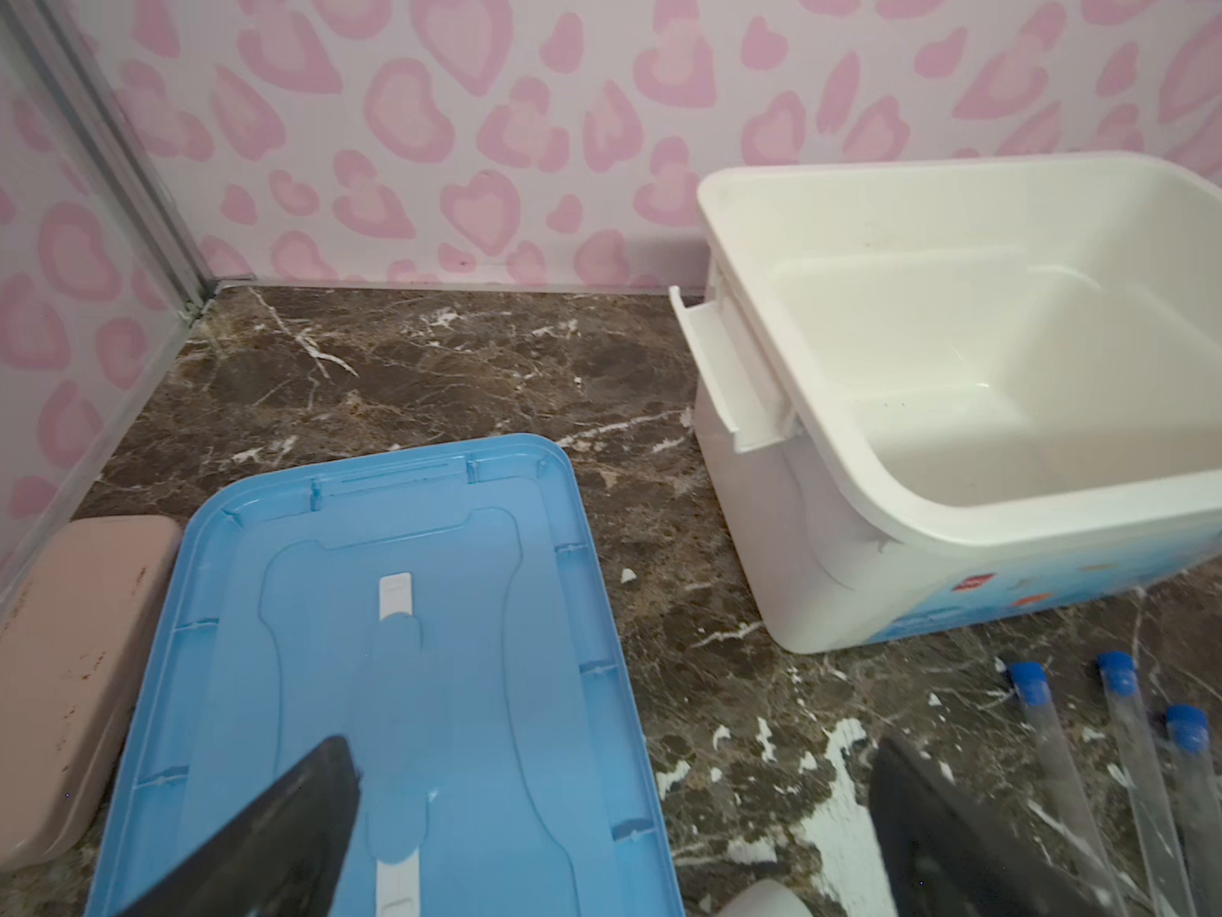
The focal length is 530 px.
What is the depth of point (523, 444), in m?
0.39
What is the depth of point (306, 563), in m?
0.33
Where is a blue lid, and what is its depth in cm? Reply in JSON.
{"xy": [398, 663], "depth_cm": 29.6}
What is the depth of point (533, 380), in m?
0.44
